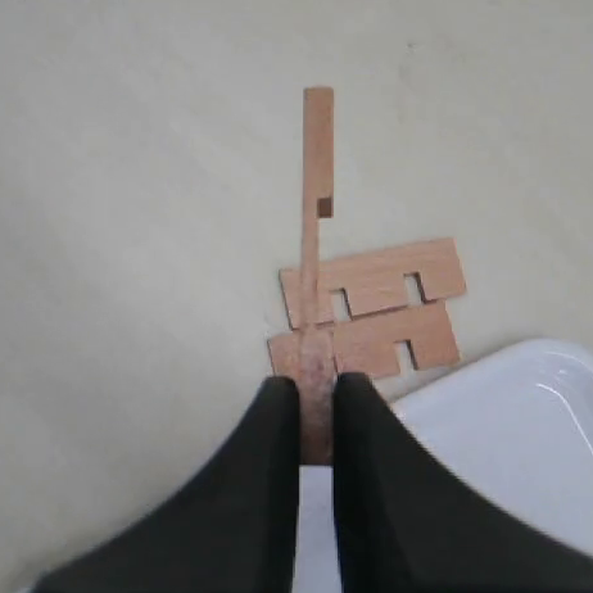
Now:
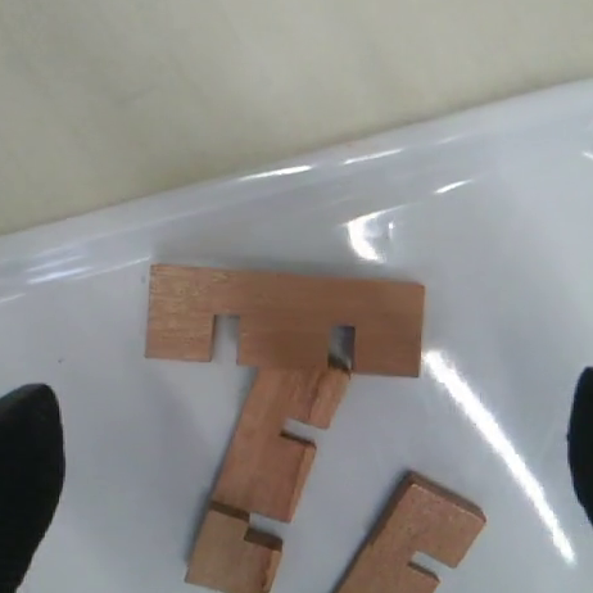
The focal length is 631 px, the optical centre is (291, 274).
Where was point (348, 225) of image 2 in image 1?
hidden
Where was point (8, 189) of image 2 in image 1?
[163, 483]
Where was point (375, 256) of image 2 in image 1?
hidden
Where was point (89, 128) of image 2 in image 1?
[217, 429]
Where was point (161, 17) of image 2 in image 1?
[258, 349]
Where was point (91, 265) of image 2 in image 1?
hidden
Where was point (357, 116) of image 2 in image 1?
[395, 390]
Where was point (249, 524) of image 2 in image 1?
out of view
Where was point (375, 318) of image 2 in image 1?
hidden
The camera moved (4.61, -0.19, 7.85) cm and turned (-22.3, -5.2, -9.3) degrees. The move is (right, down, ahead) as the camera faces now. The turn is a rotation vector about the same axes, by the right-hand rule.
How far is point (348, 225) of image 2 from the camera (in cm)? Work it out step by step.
Same point in image 1: hidden, so can't triangulate
Depth ≈ 17.2 cm
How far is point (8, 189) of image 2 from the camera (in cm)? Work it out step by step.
Same point in image 1: (163, 483)
Lens distortion: small
With the camera's turn undone = (163, 483) rotated by (22.3, 5.2, 9.3) degrees = (216, 213)
Shift in x = 216 - 8 = 208 px
Pixels from centre = 216 - 291 = -75 px
Depth = (focal length · move right - pixels from centre · move ahead) / shift = (631 · 4.61 - (-75) · 7.85) / 208 = (2908.91 - (-588.75)) / 208 = 3497.66 / 208 = 16.8 cm
